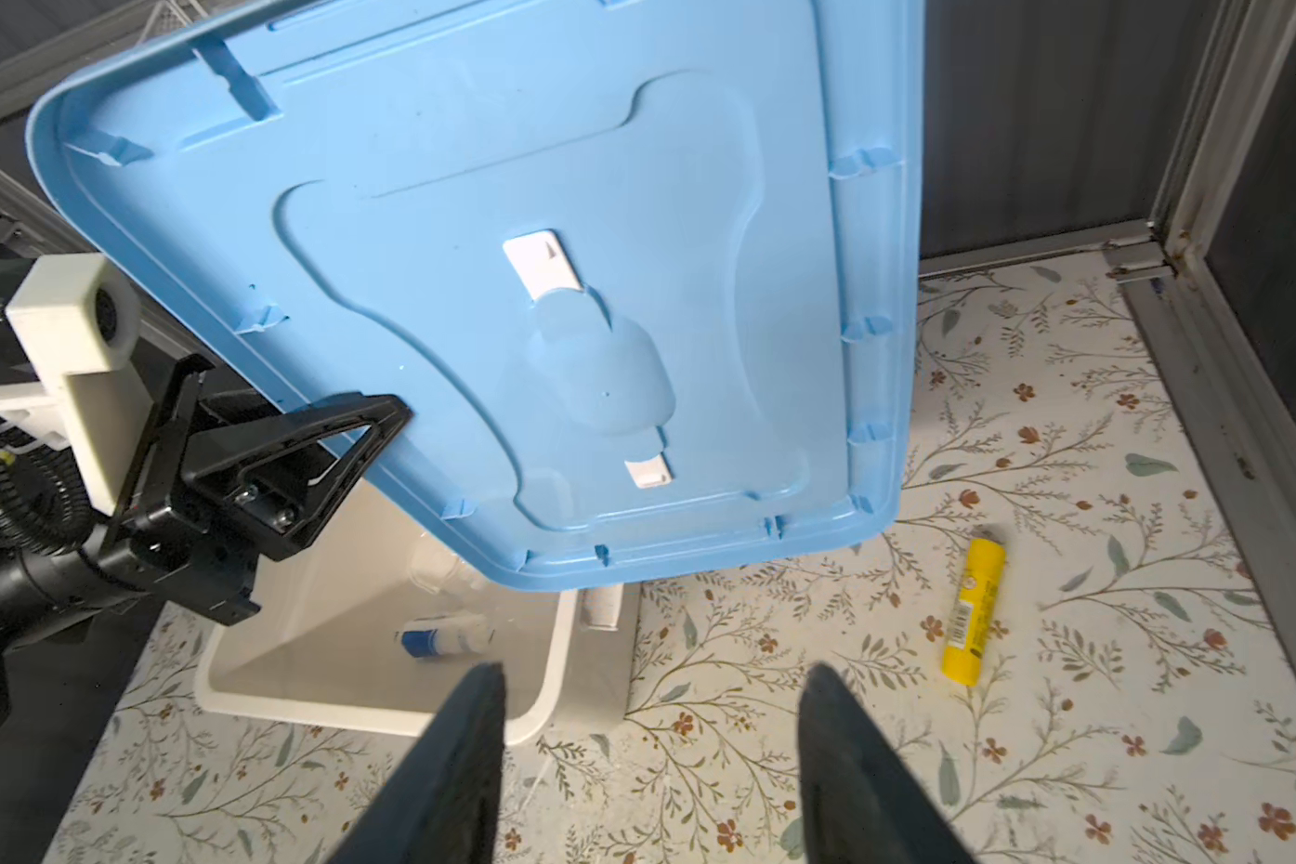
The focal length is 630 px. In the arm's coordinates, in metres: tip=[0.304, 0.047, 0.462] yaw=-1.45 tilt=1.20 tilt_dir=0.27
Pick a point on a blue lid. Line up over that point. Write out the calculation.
Blue lid: pixel (624, 70)
Going straight down, the gripper lands at: (877, 856)
Error right in the picture ≈ 0.003 m
Error up in the picture ≈ 0.137 m
Picture right, in the arm's axes = (cos(yaw), sin(yaw)) = (cos(-1.45), sin(-1.45)) = (0.121, -0.993)
Picture up, in the arm's axes = (-sin(yaw), cos(yaw)) = (0.993, 0.121)
Move = error right × picture right + error up × picture up = 0.003 × (0.121, -0.993) + 0.137 × (0.993, 0.121) = (0.136, 0.014) m
New position = tip + move = (0.304, 0.047) + (0.136, 0.014) = (0.440, 0.061) m
Distance to move = √(0.136² + 0.014²) = 0.137 m
Lined up before moving (within 0.02 m)? 0.137 ≥ 0.02, so no
